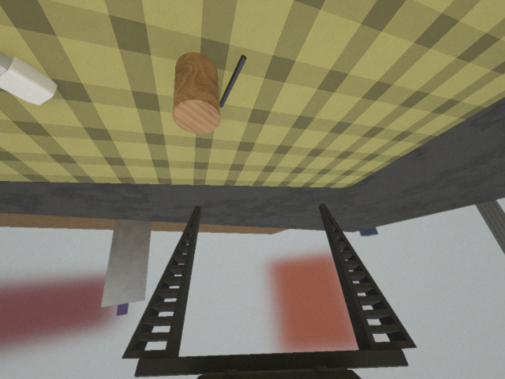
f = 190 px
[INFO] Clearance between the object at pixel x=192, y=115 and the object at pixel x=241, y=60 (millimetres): 10
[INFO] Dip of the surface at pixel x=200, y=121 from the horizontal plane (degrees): 0
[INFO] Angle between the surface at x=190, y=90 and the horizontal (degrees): 90
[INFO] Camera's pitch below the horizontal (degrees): 23
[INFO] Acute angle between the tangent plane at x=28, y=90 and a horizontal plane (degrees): 0
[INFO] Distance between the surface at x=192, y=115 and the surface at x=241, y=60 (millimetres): 64
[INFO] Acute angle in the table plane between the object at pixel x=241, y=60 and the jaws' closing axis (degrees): 62
